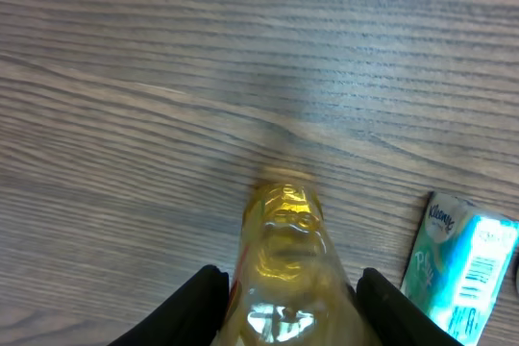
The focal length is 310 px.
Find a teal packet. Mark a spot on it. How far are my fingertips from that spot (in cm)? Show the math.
Where the fingertips would meet: pixel (286, 284), depth ≈ 9.5 cm
Teal packet: pixel (466, 236), depth ≈ 15.3 cm
Forward = object depth - fingertip depth = 15.3 - 9.5 = 5.8 cm
Right of the fingertips ≈ 8.9 cm
Down from the fingertips ≈ -0.2 cm
Straight-line distance = √(forward² + right² + down²) = √(5.8² + 8.9² + (-0.2)²) = 10.6 cm
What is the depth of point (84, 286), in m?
0.21
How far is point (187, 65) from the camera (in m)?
0.19
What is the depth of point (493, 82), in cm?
19.0
